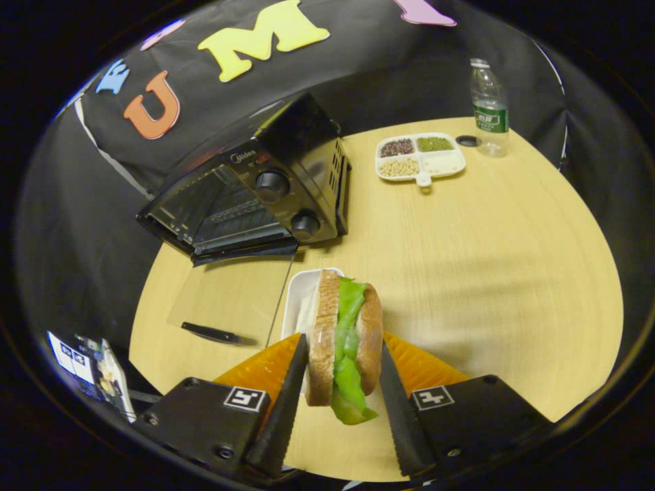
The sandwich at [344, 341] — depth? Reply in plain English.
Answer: Approximately 0.113 m.
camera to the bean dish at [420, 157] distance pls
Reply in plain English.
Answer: Estimated at 0.358 m.
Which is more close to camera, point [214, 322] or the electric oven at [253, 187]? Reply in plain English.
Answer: The closer one is the electric oven at [253, 187].
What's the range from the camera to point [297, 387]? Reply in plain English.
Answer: Depth: 0.089 m.
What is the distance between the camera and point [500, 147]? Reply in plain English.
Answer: The camera is 0.271 m from point [500, 147].
